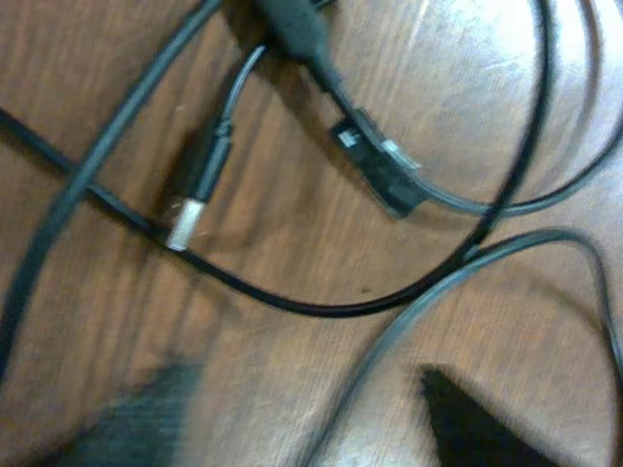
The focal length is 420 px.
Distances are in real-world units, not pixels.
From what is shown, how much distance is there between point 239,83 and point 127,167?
3.8 cm

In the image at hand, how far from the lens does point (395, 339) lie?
137 mm

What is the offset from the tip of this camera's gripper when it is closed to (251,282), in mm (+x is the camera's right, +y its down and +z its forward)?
(-18, -19, 31)

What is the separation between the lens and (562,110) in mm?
136

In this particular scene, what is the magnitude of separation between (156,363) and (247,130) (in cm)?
7.3

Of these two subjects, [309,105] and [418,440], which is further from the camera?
[418,440]

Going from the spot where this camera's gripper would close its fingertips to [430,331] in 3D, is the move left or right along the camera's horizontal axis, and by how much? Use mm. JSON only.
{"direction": "right", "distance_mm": 39}

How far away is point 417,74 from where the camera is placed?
0.412 feet

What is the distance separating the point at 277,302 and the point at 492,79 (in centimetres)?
9.5

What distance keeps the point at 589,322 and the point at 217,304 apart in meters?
0.132

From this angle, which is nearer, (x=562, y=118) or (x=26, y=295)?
(x=26, y=295)

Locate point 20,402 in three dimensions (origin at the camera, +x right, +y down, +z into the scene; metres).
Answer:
(-0.083, 0.048, 0.119)

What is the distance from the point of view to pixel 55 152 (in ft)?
0.355

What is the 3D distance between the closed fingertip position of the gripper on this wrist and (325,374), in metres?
0.041

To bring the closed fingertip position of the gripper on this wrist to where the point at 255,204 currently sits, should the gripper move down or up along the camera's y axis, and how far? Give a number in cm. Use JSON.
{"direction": "up", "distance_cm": 4.2}

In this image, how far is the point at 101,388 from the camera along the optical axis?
0.123 m

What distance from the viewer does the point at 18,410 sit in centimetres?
12.0

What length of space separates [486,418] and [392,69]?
0.097m

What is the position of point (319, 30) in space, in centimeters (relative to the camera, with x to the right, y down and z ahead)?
(0.2, -5.4, 11.3)

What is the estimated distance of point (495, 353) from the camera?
145 millimetres

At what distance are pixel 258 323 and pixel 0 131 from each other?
8.6 centimetres

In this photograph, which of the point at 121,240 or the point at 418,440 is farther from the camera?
the point at 418,440

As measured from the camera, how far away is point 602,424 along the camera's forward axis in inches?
6.25

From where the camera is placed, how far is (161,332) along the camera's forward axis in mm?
123

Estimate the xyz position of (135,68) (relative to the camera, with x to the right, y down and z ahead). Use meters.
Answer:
(-0.047, -0.044, 0.112)
